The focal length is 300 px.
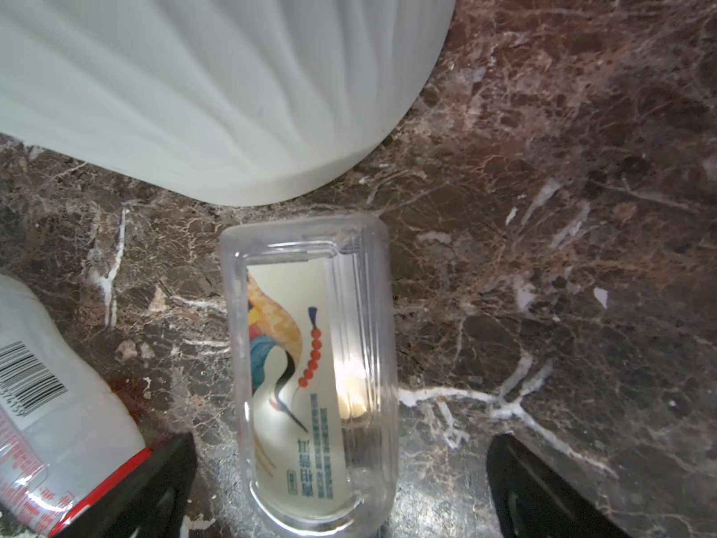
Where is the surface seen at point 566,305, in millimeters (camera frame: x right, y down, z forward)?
(93, 16, 141)

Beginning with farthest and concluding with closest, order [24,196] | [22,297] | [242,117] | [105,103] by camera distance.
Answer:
[24,196] → [22,297] → [242,117] → [105,103]

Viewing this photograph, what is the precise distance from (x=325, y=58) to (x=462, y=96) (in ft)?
0.32

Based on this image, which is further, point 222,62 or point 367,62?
point 367,62

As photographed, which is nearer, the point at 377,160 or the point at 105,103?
the point at 105,103

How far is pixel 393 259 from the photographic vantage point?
154mm

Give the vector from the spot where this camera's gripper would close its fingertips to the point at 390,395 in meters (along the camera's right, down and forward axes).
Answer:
(0.021, 0.005, 0.055)

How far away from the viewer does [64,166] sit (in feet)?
0.63

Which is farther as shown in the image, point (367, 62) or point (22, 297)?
point (22, 297)

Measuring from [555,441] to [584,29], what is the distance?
6.89 inches

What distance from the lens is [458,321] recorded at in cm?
14.8

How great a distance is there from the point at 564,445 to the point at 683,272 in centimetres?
8.4

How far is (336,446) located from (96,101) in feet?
0.34

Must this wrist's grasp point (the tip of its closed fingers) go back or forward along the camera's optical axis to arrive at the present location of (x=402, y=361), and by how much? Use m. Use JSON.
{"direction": "forward", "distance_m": 0.057}

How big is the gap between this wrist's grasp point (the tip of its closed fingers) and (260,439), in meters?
0.03

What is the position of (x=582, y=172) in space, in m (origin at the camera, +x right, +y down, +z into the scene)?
(0.101, -0.040, 0.144)

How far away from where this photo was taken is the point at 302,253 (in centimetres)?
9.1

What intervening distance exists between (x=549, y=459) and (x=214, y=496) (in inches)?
6.75

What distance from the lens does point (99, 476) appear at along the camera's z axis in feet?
0.43

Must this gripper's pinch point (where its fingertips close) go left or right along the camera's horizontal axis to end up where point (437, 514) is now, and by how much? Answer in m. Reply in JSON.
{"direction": "right", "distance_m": 0.043}

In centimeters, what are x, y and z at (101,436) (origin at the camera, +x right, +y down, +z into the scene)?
(-12.7, 7.7, 13.8)

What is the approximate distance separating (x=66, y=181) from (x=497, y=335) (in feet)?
0.91

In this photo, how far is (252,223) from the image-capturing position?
0.554 ft

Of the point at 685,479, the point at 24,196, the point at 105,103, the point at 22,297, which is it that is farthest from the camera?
the point at 24,196

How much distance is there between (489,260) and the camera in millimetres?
148

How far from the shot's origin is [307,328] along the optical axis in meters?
0.09

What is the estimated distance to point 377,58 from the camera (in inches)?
3.94
